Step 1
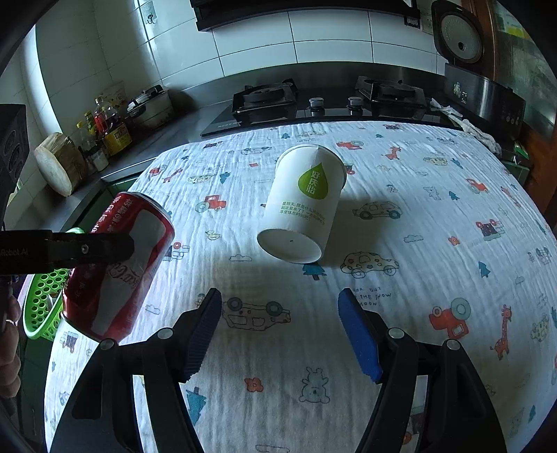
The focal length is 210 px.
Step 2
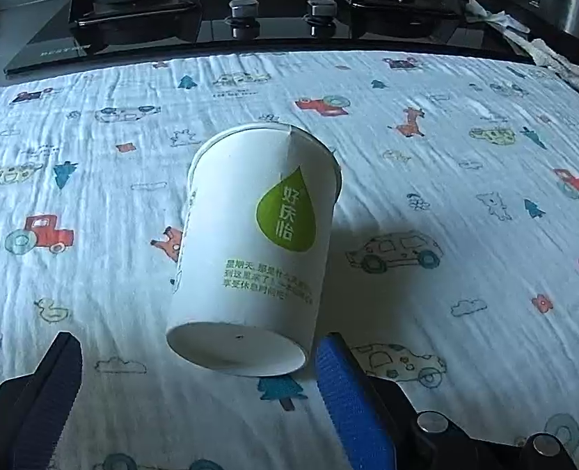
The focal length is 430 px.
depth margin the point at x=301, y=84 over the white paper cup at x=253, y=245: 216 mm
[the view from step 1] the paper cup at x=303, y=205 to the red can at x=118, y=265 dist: 131 mm
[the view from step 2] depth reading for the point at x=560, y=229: 245 mm
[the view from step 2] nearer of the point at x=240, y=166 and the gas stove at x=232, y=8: the point at x=240, y=166
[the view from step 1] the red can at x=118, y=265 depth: 108 mm
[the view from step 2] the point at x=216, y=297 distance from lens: 133 mm
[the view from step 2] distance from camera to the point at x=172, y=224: 228 mm
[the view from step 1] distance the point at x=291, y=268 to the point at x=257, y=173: 166 mm
